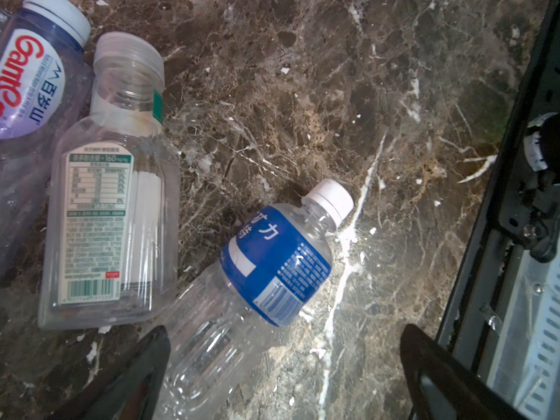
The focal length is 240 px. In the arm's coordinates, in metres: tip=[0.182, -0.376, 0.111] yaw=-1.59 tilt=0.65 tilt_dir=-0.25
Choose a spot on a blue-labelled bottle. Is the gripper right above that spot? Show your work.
Blue-labelled bottle: at (273, 261)
Going straight down, the gripper lands at: (269, 313)
Offset right in the picture ≈ 0.002 m
Offset up in the picture ≈ 0.026 m
Picture right, in the arm's axes = (cos(yaw), sin(yaw)) = (cos(-1.59), sin(-1.59)) = (-0.019, -1.000)
Picture up, in the arm's axes = (-sin(yaw), cos(yaw)) = (1.000, -0.019)
Move = offset right × picture right + offset up × picture up = 0.002 × (-0.019, -1.000) + 0.026 × (1.000, -0.019) = (0.026, -0.002) m
Target = tip + move = (0.182, -0.376) + (0.026, -0.002) = (0.208, -0.378) m
Length of the move = √(0.026² + (-0.002)²) = 0.026 m
Lined up (within 0.02 m)? 0.026 ≥ 0.02, so no
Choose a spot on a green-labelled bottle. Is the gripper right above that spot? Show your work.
Green-labelled bottle: at (110, 233)
Going straight down, the gripper lands at: (269, 313)
Offset right in the picture ≈ -0.083 m
Offset up in the picture ≈ 0.040 m
Picture right, in the arm's axes = (cos(yaw), sin(yaw)) = (cos(-1.59), sin(-1.59)) = (-0.019, -1.000)
Picture up, in the arm's axes = (-sin(yaw), cos(yaw)) = (1.000, -0.019)
Move = offset right × picture right + offset up × picture up = -0.083 × (-0.019, -1.000) + 0.040 × (1.000, -0.019) = (0.042, 0.082) m
Target = tip + move = (0.182, -0.376) + (0.042, 0.082) = (0.224, -0.294) m
Length of the move = √(0.042² + 0.082²) = 0.092 m
Lined up (within 0.02 m)? 0.092 ≥ 0.02, so no
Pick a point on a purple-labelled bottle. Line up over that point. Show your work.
Purple-labelled bottle: at (8, 91)
Going straight down, the gripper lands at: (269, 313)
Offset right in the picture ≈ -0.143 m
Offset up in the picture ≈ 0.112 m
Picture right, in the arm's axes = (cos(yaw), sin(yaw)) = (cos(-1.59), sin(-1.59)) = (-0.019, -1.000)
Picture up, in the arm's axes = (-sin(yaw), cos(yaw)) = (1.000, -0.019)
Move = offset right × picture right + offset up × picture up = -0.143 × (-0.019, -1.000) + 0.112 × (1.000, -0.019) = (0.115, 0.141) m
Target = tip + move = (0.182, -0.376) + (0.115, 0.141) = (0.297, -0.235) m
Length of the move = √(0.115² + 0.141²) = 0.182 m
Lined up already (within 0.02 m)? 0.182 ≥ 0.02, so no
